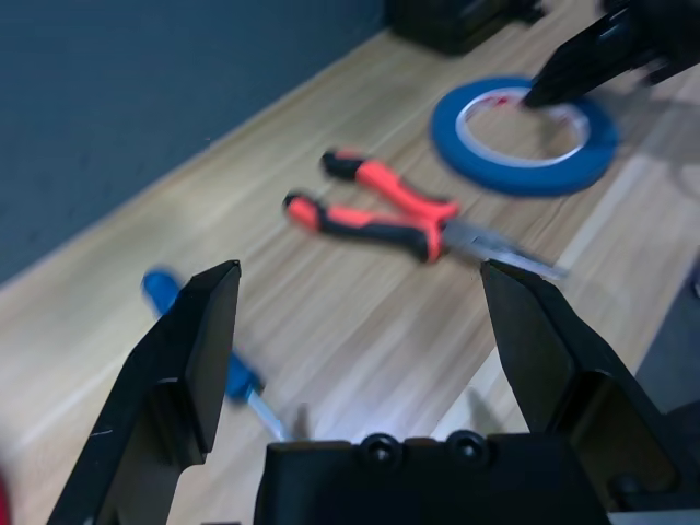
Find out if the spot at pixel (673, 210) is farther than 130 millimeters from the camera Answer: Yes.
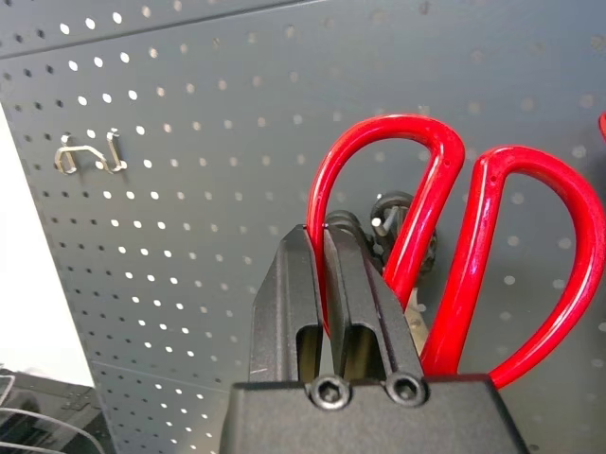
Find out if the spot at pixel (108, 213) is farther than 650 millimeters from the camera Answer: No.
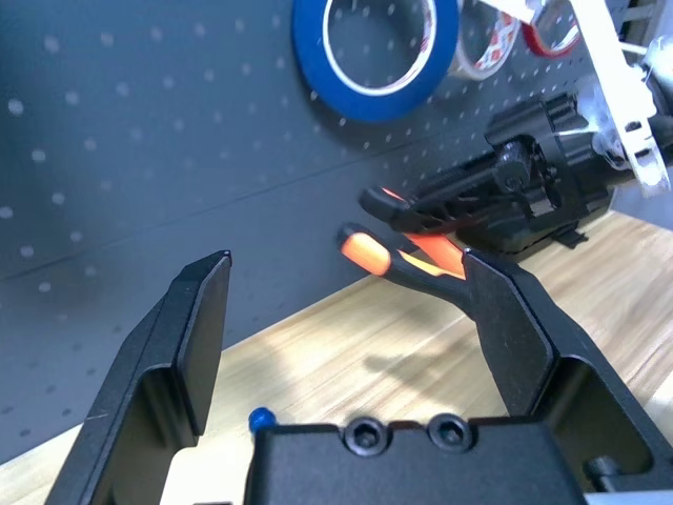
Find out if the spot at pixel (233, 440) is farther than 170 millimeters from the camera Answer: Yes.
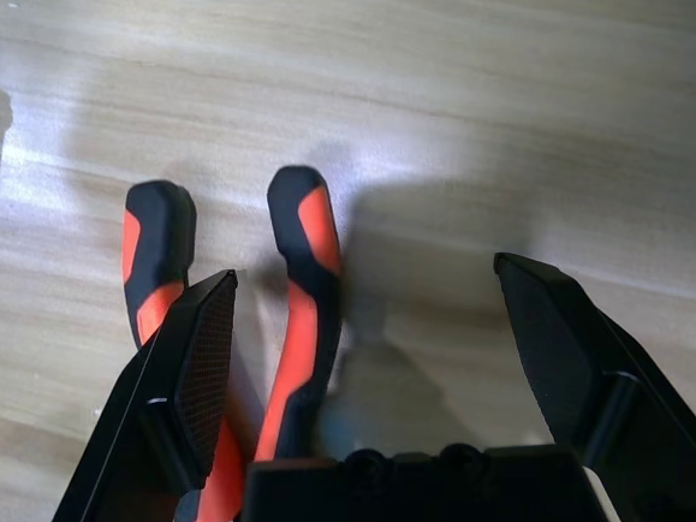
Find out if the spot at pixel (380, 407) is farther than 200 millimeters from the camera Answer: No.
